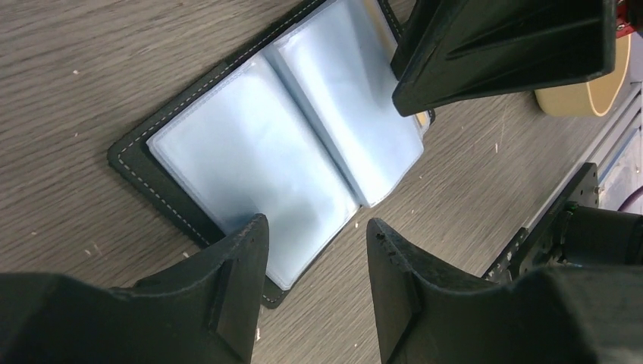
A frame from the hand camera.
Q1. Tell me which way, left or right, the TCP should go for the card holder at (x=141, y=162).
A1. Left.

